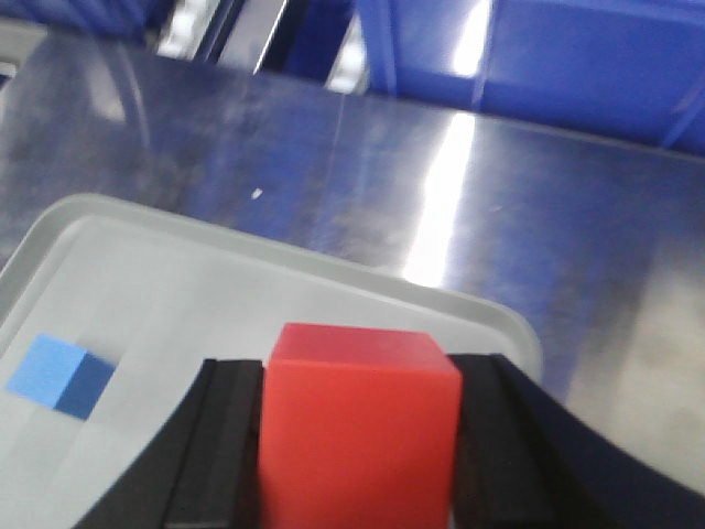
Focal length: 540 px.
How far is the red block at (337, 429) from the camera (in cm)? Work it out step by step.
Actual size ≈ 3.0 cm
Edges: (261, 424), (455, 438)
Size in pixels = √((455 - 261)² + (438 - 424)²) = 195 px
Depth = focal length × actual size / size in pixels = 540 × 3.0 / 195 = 8.3 cm
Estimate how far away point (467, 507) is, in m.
0.071
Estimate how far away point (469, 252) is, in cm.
35.4
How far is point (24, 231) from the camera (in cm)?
43.2
